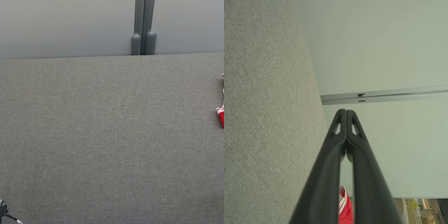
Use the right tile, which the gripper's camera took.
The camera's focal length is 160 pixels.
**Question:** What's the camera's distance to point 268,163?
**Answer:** 217 mm

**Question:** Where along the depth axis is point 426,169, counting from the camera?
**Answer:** 1036 mm

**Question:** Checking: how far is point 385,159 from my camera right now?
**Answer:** 1050 mm

